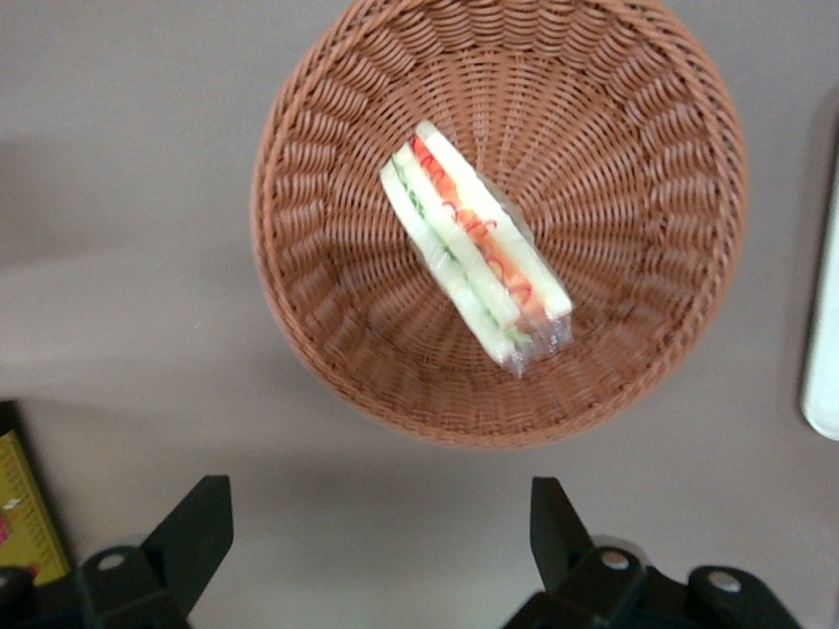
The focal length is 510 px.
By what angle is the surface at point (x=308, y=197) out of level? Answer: around 66°
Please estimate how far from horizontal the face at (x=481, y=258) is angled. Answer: around 39°
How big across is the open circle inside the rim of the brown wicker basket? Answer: around 10.9 inches
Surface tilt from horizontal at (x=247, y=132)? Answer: around 0°
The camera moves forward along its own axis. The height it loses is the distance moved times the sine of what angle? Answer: around 71°
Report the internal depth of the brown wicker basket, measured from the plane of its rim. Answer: around 1.8 inches
